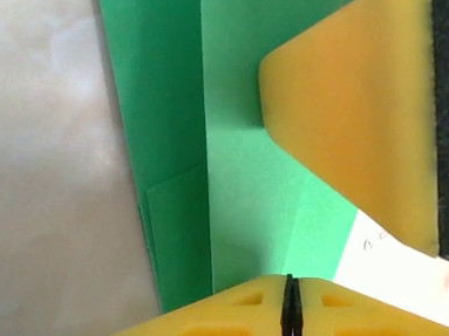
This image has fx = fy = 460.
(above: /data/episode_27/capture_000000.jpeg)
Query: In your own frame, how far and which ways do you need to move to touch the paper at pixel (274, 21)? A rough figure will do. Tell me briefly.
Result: 0 cm left, 5 cm up and 2 cm forward, gripper frame.
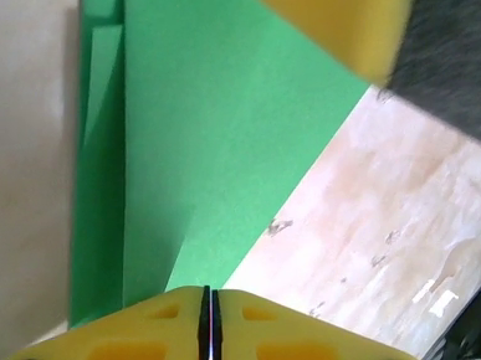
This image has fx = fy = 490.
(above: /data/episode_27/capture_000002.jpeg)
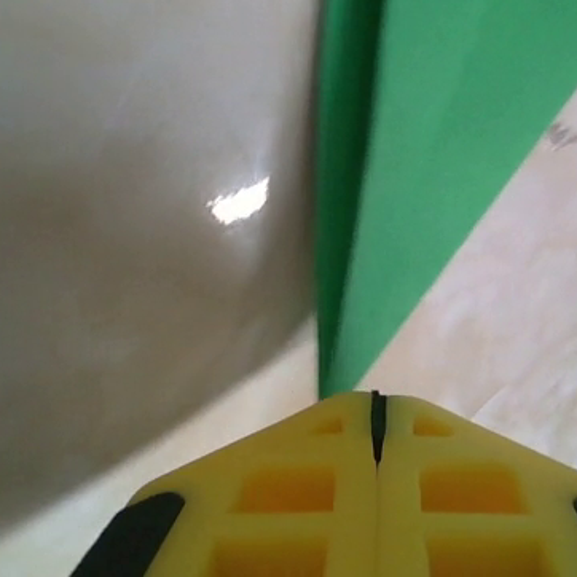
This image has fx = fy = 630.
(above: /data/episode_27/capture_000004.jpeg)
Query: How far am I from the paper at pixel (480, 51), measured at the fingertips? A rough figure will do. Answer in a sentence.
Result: The fingertips are 6 cm from the paper at pixel (480, 51).
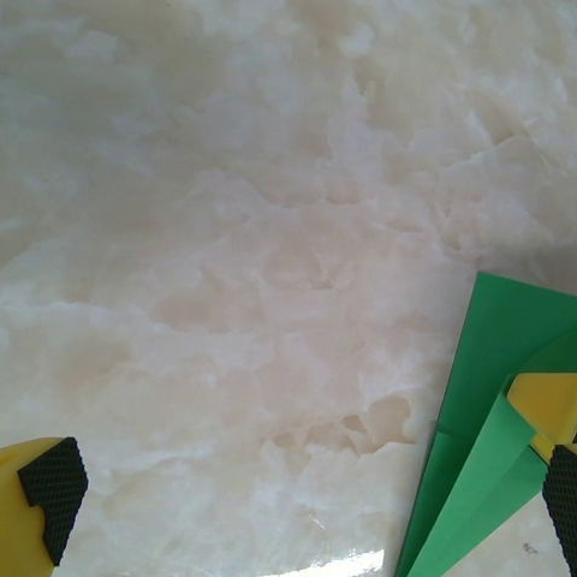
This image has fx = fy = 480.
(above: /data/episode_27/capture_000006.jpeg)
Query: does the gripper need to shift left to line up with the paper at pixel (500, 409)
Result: no
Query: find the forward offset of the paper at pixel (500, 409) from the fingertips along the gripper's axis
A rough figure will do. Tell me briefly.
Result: Around 12 cm forward.
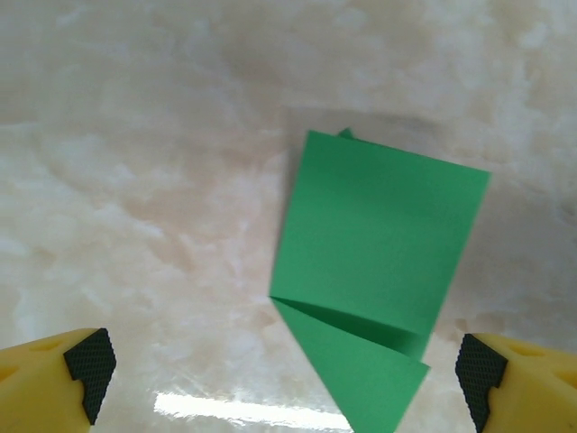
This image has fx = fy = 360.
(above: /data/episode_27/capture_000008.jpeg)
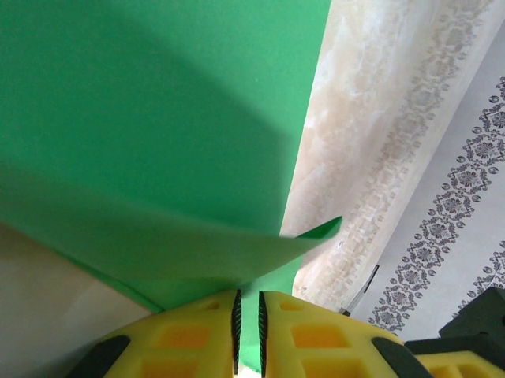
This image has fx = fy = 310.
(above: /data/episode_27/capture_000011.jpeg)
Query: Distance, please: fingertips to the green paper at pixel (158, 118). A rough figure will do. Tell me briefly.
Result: My estimate: 7 cm.
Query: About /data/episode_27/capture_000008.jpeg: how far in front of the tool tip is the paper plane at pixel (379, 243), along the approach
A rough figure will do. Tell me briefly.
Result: 10 cm forward.
